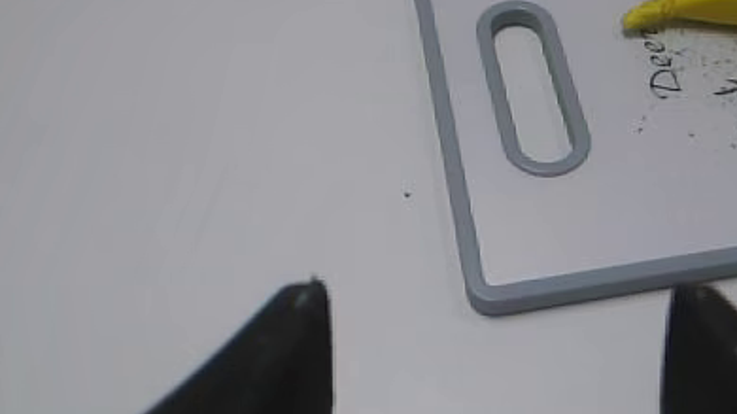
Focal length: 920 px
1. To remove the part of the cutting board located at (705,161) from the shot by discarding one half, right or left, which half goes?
right
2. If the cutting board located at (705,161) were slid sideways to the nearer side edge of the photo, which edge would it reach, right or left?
right
